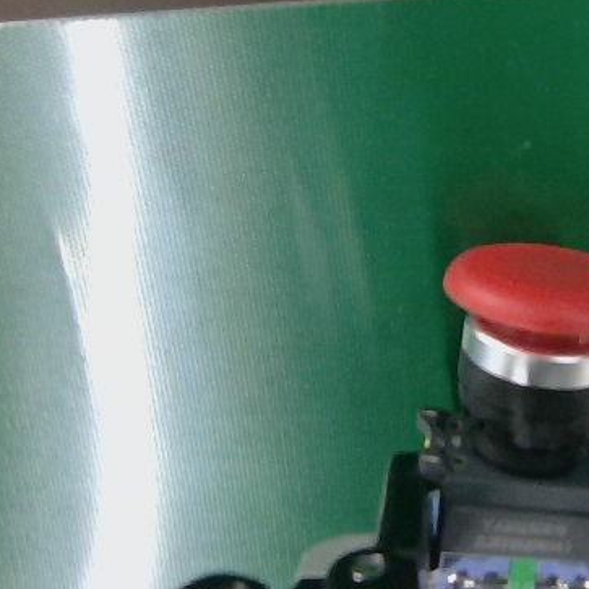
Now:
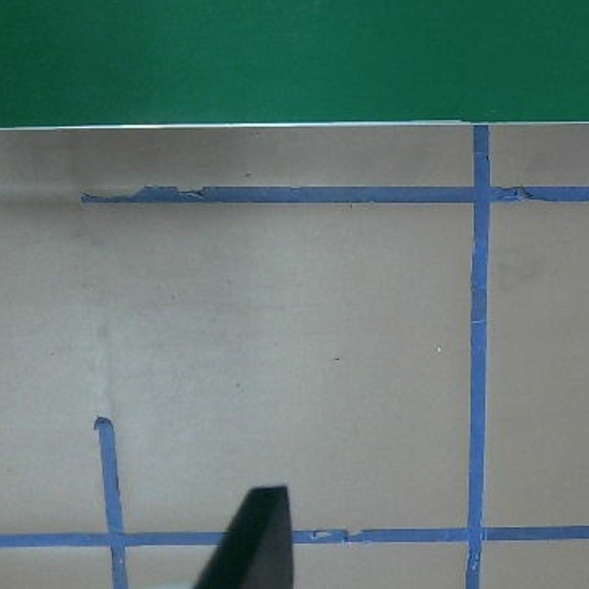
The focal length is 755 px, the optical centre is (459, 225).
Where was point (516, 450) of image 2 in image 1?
out of view
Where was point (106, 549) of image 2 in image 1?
out of view
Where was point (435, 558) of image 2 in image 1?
out of view
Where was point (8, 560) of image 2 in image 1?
out of view
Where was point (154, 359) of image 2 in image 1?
out of view
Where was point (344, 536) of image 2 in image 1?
out of view
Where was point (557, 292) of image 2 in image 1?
out of view
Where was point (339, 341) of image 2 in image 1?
out of view
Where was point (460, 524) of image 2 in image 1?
out of view
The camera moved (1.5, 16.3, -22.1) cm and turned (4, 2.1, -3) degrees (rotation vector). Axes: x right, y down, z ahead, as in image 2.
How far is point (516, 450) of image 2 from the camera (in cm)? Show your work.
Match in image 1: out of view, so can't triangulate
Depth by eye: about 51.3 cm
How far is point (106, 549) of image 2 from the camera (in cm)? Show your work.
Match in image 1: out of view, so can't triangulate
Depth by eye: about 51.4 cm
